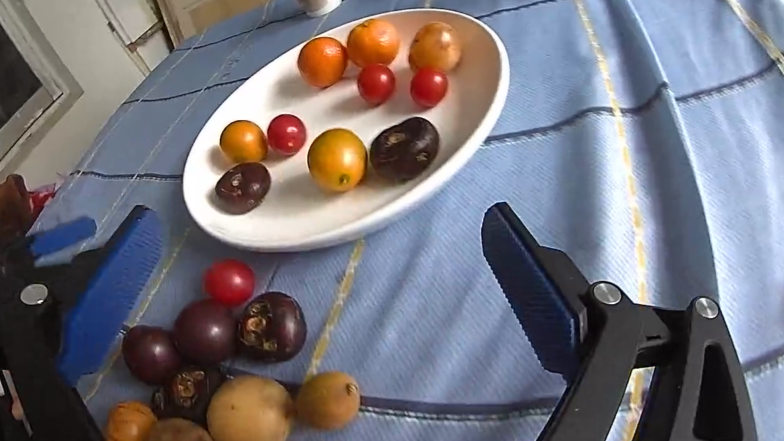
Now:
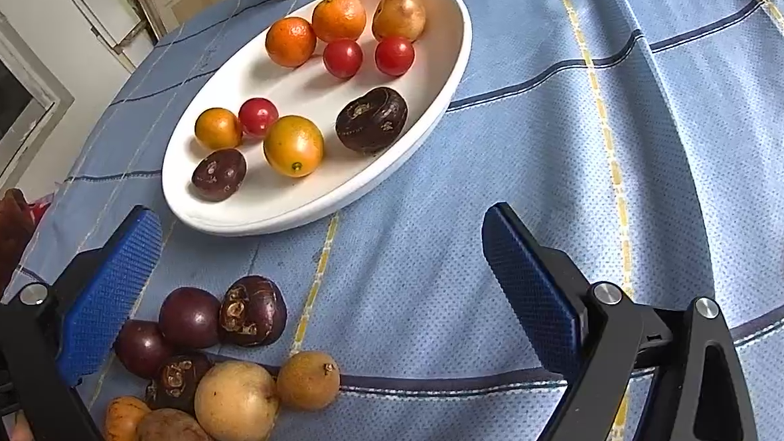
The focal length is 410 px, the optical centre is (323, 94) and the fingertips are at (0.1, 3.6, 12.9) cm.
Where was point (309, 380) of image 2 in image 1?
[329, 399]
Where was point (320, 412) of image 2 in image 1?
[337, 430]
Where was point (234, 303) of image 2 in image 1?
[255, 317]
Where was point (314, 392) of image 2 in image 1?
[333, 411]
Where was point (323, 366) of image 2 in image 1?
[346, 387]
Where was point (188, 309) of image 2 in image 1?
[205, 321]
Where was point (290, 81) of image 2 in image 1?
[320, 101]
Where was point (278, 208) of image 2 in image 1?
[303, 228]
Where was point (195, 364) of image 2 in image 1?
[208, 375]
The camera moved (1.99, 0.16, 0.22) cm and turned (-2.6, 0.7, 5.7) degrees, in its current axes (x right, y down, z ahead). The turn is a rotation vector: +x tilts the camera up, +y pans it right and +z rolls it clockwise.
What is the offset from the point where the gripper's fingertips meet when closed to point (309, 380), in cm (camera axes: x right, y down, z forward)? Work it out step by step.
In image 1: (329, 399)
Lens distortion: too large to triangulate
Depth by eye ≈ 13.8 cm
Right of the camera ≈ -0.6 cm
Down from the camera ≈ 11.7 cm
From the fingertips = (right, down, depth) - fingertips = (-0.6, 11.7, 13.8) - (0.1, 3.6, 12.9) = (-0.7, 8.1, 0.9) cm
Between the fingers? no
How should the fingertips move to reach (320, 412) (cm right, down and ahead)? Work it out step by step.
In image 1: (337, 430)
Lens distortion: too large to triangulate
Depth by eye ≈ 14.1 cm
Right of the camera ≈ -0.1 cm
Down from the camera ≈ 14.0 cm
From the fingertips = (right, down, depth) - fingertips = (-0.1, 14.0, 14.1) - (0.1, 3.6, 12.9) = (-0.2, 10.4, 1.2) cm
Between the fingers? no
